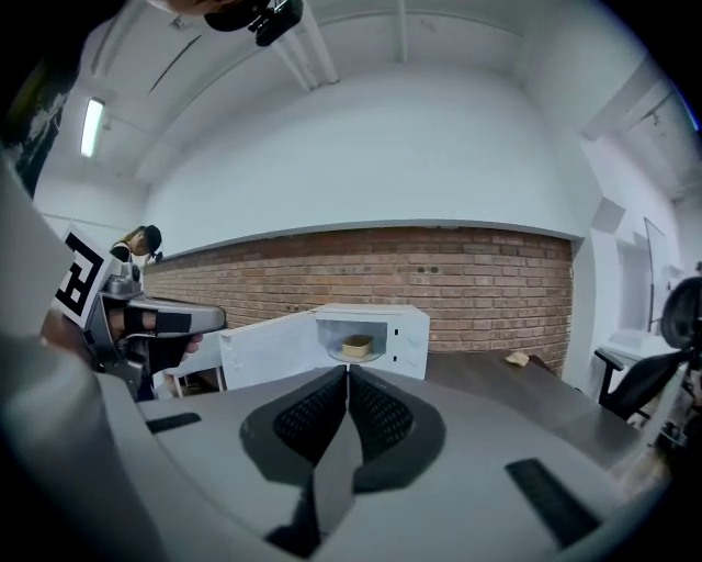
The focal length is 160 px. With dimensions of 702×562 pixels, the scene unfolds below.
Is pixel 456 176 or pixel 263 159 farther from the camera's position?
pixel 263 159

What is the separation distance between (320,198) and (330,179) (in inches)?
4.65

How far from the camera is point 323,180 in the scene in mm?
803

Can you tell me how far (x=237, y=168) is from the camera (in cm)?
97.6

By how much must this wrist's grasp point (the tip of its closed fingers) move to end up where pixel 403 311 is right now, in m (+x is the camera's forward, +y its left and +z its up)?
(0.478, -0.200, -0.053)

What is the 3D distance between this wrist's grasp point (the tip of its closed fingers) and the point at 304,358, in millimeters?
520

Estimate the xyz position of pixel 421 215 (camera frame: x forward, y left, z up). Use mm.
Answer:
(688, -324, 303)

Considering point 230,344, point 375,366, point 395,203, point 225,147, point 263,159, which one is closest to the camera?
point 230,344

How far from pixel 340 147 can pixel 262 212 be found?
59.4 cm

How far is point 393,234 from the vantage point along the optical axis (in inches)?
33.30

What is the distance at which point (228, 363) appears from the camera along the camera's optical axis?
28.4 cm

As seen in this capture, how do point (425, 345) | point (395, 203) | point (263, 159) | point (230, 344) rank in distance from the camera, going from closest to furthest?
1. point (230, 344)
2. point (425, 345)
3. point (395, 203)
4. point (263, 159)

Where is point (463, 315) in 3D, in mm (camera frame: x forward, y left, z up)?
(749, -583, -172)

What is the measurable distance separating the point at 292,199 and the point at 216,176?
955 mm

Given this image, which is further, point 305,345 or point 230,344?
point 305,345

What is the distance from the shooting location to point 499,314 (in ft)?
2.289

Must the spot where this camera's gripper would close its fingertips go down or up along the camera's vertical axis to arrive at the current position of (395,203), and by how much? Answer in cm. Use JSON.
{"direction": "up", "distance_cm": 42.1}

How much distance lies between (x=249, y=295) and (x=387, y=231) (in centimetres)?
100.2

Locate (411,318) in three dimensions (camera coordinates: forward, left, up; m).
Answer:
(0.525, -0.205, -0.122)

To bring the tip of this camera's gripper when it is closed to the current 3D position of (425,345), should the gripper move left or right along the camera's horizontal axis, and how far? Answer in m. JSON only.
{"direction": "right", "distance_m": 0.256}

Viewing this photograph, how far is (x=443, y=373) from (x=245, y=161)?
1.767 meters

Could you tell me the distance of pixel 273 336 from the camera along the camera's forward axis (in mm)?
412

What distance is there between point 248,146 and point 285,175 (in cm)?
60.5

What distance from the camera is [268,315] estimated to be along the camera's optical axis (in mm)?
1013

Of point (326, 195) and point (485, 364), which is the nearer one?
point (485, 364)

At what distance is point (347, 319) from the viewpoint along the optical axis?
584 mm

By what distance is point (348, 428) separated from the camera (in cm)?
32.9
